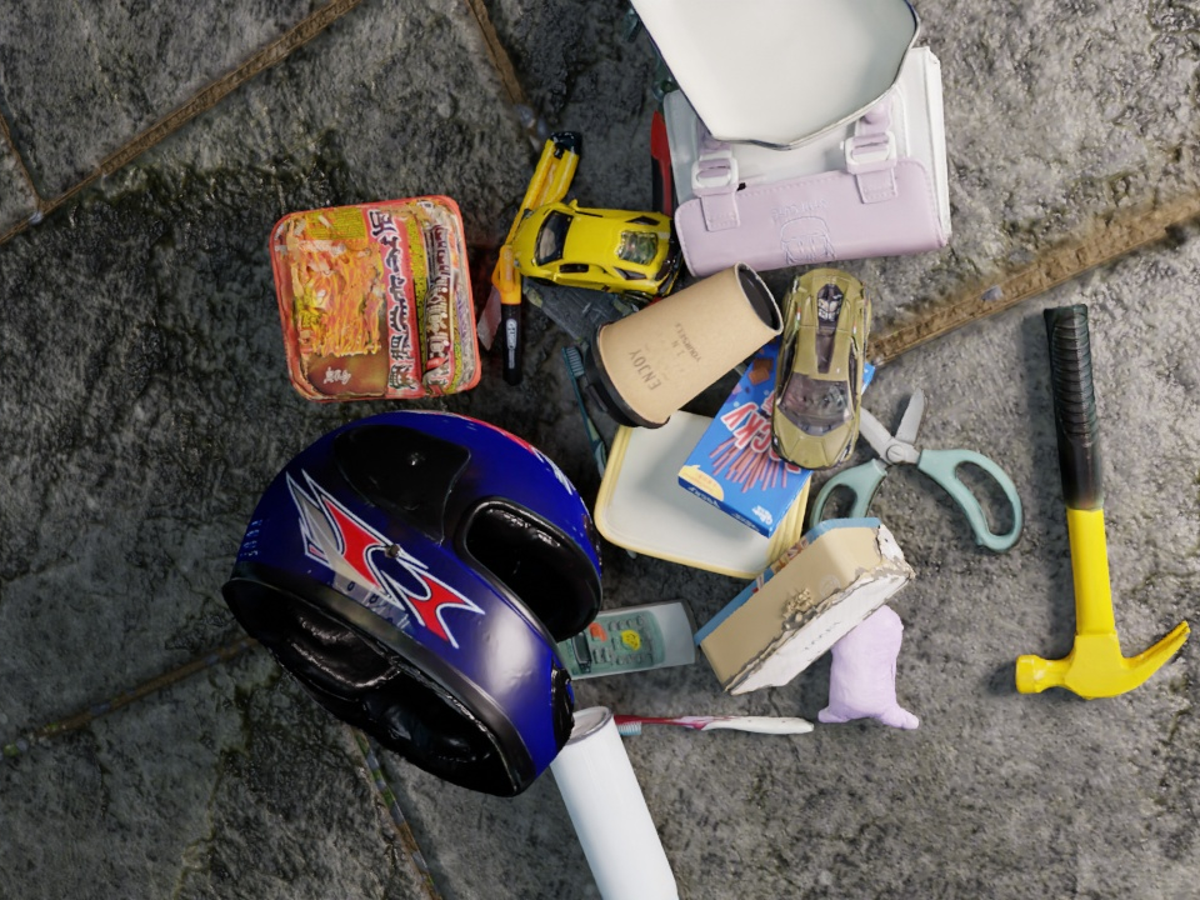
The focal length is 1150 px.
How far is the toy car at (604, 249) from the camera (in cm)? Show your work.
Edges: (506, 244), (678, 271)
Real size ~ 13.9 cm
Size in pixels = sqrt((678 - 506)**2 + (271 - 244)**2) = 174 px
Depth = focal length * real size / size in pixels = 1150 * 13.9 / 174 = 91.9 cm
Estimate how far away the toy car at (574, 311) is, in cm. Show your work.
Edges: (523, 287), (640, 307)
Real size ~ 9.9 cm
Size in pixels = sqrt((640 - 523)**2 + (307 - 287)**2) = 119 px
Depth = focal length * real size / size in pixels = 1150 * 9.9 / 119 = 95.7 cm
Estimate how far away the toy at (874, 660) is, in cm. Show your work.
Edges: (886, 605), (887, 725)
Real size ~ 9.7 cm
Size in pixels = sqrt((887 - 886)**2 + (725 - 605)**2) = 120 px
Depth = focal length * real size / size in pixels = 1150 * 9.7 / 120 = 93.0 cm
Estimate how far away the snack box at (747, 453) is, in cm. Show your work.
Edges: (775, 342), (682, 488)
Real size ~ 13.4 cm
Size in pixels = sqrt((775 - 682)**2 + (488 - 342)**2) = 173 px
Depth = focal length * real size / size in pixels = 1150 * 13.4 / 173 = 89.1 cm
